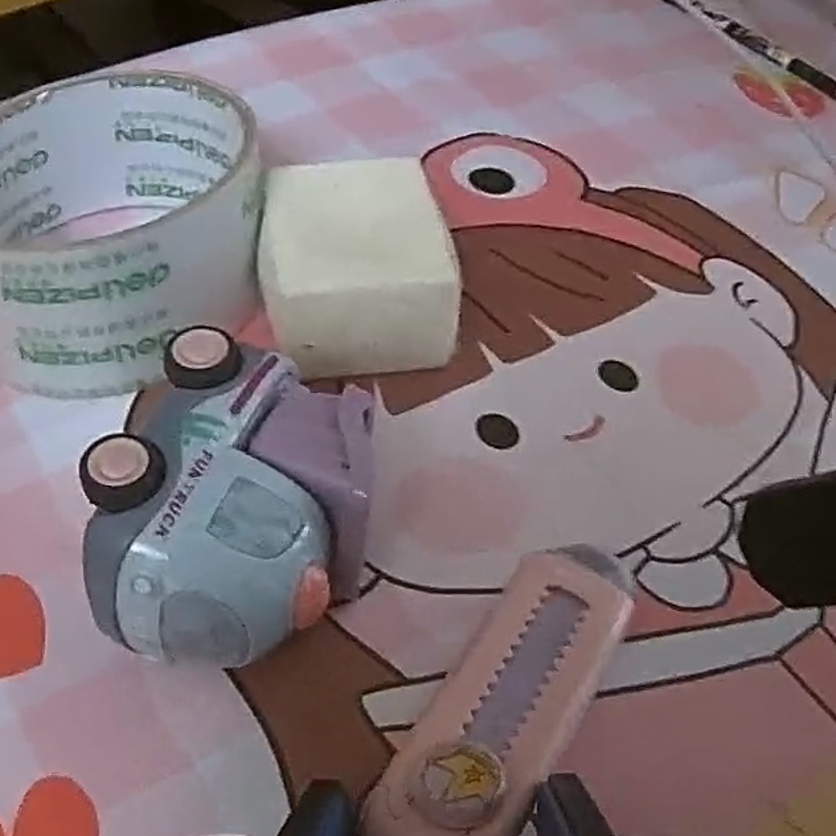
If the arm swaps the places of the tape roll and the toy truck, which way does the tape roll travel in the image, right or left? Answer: right
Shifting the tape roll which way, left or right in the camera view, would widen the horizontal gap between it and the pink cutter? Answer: left
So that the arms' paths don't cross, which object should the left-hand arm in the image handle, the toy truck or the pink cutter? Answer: the toy truck
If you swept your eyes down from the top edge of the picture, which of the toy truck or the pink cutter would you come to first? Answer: the toy truck
